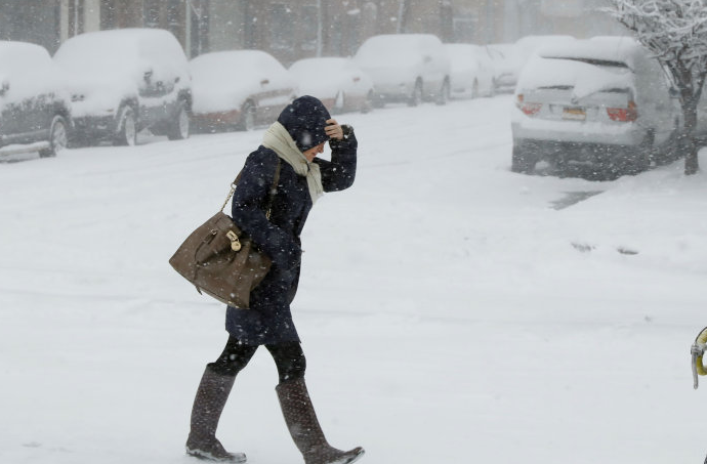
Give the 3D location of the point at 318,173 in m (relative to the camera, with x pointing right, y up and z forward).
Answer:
(-0.15, 0.24, 5.65)

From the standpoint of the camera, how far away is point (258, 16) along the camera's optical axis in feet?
146

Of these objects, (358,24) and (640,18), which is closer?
(640,18)

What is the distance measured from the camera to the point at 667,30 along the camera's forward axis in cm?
1716

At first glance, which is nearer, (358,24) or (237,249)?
(237,249)

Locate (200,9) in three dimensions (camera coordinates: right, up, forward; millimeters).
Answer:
(-4504, 6537, 40300)

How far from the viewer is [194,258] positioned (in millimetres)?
5457

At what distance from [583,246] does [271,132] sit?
7.24 m

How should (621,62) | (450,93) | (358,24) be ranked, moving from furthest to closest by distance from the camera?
(358,24), (450,93), (621,62)

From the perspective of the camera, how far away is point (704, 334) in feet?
13.4

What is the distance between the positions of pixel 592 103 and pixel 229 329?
1255 cm

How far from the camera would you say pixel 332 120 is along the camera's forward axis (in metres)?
5.69

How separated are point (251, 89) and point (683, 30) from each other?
11425mm

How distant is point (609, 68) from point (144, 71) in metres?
8.78

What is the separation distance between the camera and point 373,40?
36.4 metres

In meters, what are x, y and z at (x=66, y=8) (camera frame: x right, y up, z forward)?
(-7.35, 5.71, 35.07)

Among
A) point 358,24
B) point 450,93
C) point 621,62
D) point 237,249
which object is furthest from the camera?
point 358,24

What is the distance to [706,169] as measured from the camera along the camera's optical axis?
19.1 meters

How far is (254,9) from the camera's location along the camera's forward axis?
4429 cm

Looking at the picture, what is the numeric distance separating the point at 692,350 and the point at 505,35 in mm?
66424

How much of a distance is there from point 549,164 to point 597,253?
26.0ft

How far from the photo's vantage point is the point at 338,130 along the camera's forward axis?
5659mm

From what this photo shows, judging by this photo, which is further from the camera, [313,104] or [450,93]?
[450,93]
